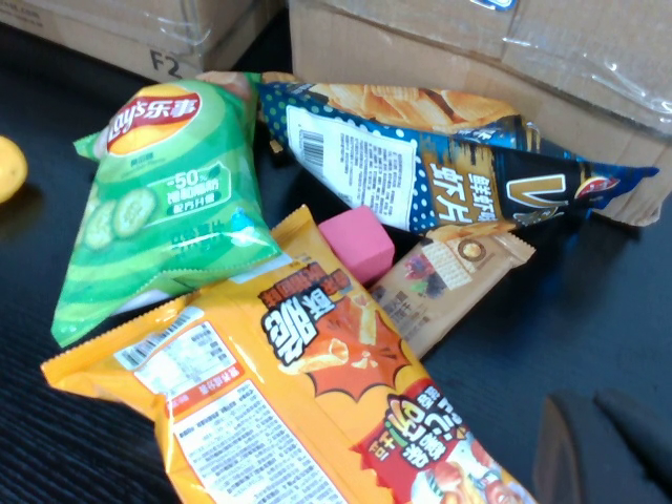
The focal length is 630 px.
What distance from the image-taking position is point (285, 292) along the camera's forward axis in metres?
0.344

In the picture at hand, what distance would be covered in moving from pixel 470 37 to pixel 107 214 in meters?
0.237

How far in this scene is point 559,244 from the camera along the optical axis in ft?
1.456

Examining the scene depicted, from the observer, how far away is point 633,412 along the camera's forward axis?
10.5 cm

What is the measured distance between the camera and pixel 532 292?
0.422m

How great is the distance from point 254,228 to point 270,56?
0.788 ft

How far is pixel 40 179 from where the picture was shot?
0.448 metres

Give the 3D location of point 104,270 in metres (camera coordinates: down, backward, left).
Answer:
(0.003, -0.352, 0.126)

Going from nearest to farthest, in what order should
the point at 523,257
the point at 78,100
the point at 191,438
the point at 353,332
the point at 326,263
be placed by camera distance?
the point at 191,438, the point at 353,332, the point at 326,263, the point at 523,257, the point at 78,100

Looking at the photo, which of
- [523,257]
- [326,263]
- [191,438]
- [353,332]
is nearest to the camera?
[191,438]

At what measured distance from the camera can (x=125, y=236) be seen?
35.2cm

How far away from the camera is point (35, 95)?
48.5 cm

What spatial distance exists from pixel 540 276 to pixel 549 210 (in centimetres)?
6.4

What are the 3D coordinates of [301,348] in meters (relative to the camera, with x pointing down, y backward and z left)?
(0.042, -0.324, 0.017)

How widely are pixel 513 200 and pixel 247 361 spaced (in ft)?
0.573

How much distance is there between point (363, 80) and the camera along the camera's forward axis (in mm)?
450

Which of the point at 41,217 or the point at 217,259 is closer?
the point at 217,259

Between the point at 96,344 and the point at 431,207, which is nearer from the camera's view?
the point at 96,344

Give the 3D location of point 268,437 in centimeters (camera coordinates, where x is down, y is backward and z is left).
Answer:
(7.9, -29.4, 3.1)

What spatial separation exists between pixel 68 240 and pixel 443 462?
11.06 inches

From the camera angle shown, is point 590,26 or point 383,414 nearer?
point 383,414

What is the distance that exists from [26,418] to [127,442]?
60 mm

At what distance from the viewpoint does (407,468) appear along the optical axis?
29.0 centimetres
